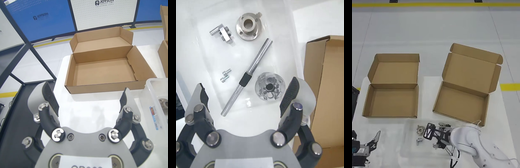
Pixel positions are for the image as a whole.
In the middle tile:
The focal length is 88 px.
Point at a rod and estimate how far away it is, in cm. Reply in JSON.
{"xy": [257, 58], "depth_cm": 21.7}
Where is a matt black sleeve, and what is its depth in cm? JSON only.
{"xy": [245, 78], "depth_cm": 21.9}
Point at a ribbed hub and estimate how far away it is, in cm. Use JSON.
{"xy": [262, 85], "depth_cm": 18.4}
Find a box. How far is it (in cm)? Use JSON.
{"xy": [342, 87], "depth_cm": 21.5}
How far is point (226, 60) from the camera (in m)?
0.224
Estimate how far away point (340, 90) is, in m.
0.217
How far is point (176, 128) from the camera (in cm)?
55.7
